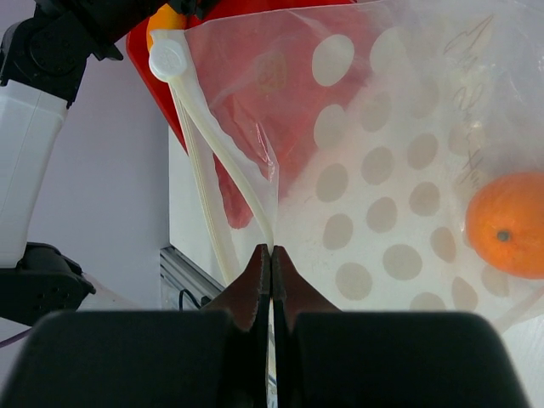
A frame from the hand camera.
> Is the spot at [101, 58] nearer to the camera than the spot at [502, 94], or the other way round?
the spot at [502, 94]
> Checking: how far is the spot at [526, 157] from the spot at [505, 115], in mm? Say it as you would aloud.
thirty-eight millimetres
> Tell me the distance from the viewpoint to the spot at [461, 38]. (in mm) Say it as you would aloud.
two hundred sixty-four millimetres
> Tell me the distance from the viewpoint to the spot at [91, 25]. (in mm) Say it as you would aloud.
three hundred twenty millimetres
